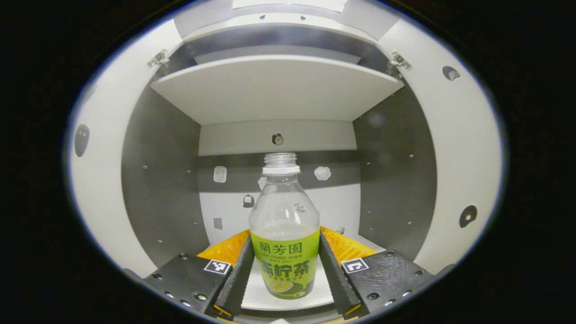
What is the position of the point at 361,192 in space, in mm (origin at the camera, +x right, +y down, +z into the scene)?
(225, 97, 390)

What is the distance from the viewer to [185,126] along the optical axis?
27.8 cm

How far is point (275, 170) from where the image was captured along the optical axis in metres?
0.104

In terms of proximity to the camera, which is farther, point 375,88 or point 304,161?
point 304,161

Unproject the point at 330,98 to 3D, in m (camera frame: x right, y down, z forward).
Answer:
(0.095, -0.165, 0.276)

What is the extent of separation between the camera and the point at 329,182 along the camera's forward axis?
38.6 cm

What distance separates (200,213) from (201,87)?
13.94 inches

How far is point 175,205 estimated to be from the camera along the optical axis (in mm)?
220

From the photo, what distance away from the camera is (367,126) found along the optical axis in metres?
0.335

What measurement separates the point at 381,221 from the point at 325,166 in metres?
0.231

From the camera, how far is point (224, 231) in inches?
13.36

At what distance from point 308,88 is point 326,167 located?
240 mm

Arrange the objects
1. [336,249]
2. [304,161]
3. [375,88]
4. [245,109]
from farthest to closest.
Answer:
[304,161]
[245,109]
[375,88]
[336,249]

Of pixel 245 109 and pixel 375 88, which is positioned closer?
pixel 375 88

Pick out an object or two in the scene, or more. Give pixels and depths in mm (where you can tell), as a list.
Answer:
- white cabinet shelf (288, 304)
- green-labelled tea bottle (284, 234): 88 mm

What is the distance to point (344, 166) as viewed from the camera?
39.7 cm

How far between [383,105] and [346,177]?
0.249 m

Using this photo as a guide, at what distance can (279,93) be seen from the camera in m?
0.256
